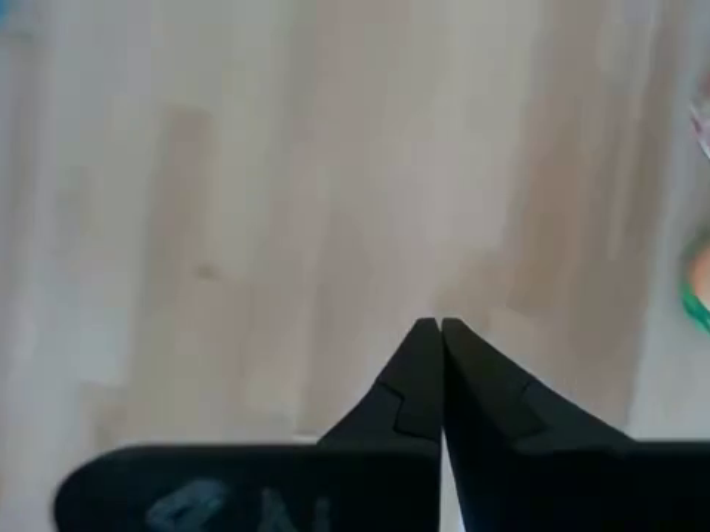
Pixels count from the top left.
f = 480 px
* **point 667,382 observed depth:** 14.6 inches.
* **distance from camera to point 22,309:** 15.6 inches.
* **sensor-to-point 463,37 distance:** 14.5 inches.
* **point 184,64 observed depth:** 14.9 inches.
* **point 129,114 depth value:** 15.1 inches.
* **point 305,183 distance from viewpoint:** 14.9 inches.
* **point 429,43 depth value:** 14.5 inches.
